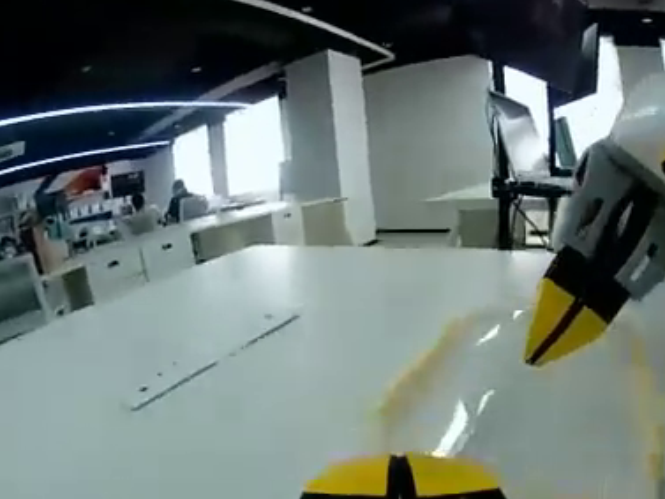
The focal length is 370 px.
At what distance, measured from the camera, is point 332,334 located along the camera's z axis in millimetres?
473

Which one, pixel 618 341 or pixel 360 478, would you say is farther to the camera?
pixel 618 341

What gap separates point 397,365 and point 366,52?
15.944 ft

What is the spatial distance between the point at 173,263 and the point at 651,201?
2.519 m

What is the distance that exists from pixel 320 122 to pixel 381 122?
3.636 feet

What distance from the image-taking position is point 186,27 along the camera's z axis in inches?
116.41

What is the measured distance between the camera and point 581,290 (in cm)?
16.9

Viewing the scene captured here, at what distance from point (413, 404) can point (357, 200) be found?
13.888 ft

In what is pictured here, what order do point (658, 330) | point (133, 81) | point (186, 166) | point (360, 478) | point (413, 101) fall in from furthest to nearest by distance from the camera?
point (186, 166)
point (413, 101)
point (133, 81)
point (658, 330)
point (360, 478)

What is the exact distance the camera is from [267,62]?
4315 mm

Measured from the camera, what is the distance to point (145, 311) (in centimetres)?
69.4

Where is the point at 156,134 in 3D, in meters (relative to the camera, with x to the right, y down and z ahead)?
(-3.266, -2.096, 6.025)

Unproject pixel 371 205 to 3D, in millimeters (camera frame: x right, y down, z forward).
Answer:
(482, -559, 4673)

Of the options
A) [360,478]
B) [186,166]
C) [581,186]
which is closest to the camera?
[360,478]

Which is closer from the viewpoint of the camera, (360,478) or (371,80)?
(360,478)

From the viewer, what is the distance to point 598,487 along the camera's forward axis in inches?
5.95

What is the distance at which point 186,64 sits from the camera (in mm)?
3781

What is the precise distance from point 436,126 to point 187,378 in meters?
4.747

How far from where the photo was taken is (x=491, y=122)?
2.744 feet

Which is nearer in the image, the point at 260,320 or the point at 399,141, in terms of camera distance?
the point at 260,320

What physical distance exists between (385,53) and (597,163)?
4989mm

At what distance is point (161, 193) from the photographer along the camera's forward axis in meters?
6.167

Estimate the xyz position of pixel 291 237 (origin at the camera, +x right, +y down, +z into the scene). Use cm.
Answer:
(-35.3, -10.9, 322.0)
